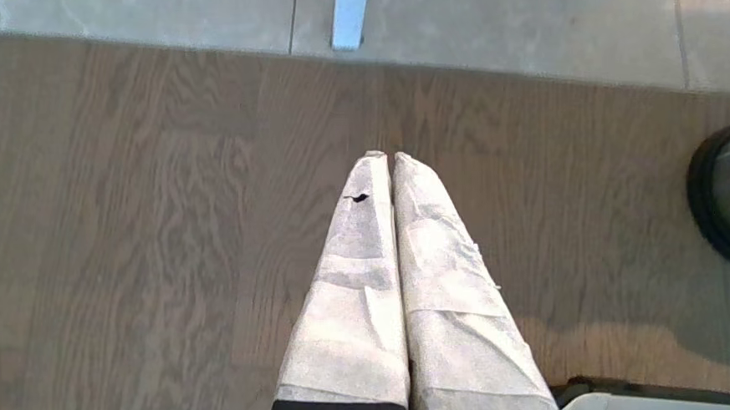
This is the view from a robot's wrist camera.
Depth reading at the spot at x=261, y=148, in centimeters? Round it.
around 76 cm

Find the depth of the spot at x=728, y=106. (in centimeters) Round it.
around 85 cm

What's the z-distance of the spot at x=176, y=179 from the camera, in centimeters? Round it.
around 73 cm

